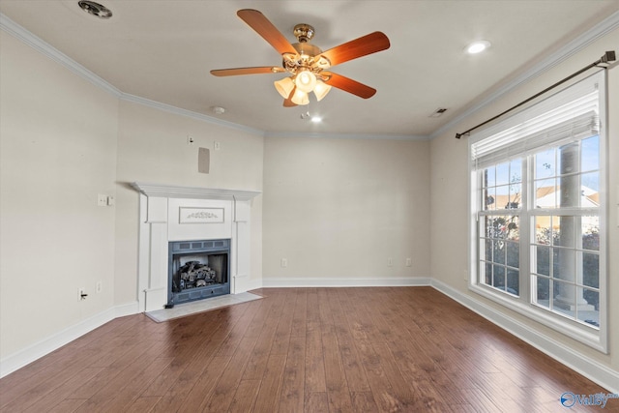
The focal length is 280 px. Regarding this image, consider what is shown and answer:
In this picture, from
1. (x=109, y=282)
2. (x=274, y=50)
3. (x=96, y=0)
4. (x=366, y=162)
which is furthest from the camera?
(x=366, y=162)

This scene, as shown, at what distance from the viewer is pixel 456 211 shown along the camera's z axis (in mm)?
4043

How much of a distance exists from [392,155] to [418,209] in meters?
1.04

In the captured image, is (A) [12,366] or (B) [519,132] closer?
(A) [12,366]

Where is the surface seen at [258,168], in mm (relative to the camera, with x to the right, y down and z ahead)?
(-842, -625, 4676)

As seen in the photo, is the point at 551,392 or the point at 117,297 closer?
the point at 551,392

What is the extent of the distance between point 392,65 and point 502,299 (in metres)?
2.72

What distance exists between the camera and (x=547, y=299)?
8.69 feet

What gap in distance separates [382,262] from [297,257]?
1.45m

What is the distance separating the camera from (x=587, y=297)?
231 cm

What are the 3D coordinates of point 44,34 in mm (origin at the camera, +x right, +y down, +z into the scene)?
(-2112, -1374, 2252)

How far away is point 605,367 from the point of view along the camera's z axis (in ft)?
6.58

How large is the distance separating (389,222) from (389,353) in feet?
8.78

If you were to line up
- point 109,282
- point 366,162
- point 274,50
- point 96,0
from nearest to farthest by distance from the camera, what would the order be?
point 96,0 < point 274,50 < point 109,282 < point 366,162

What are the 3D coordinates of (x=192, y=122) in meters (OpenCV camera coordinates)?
(-1.63, -1.18, 3.94)

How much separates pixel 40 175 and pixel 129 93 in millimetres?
1453

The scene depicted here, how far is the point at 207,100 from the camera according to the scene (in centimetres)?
347

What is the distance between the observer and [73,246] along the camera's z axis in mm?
2695

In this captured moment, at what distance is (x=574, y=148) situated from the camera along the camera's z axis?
94.2 inches

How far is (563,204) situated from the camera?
2.48 m

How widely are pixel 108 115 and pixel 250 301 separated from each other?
285cm

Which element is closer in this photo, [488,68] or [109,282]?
[488,68]

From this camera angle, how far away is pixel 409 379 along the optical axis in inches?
81.8
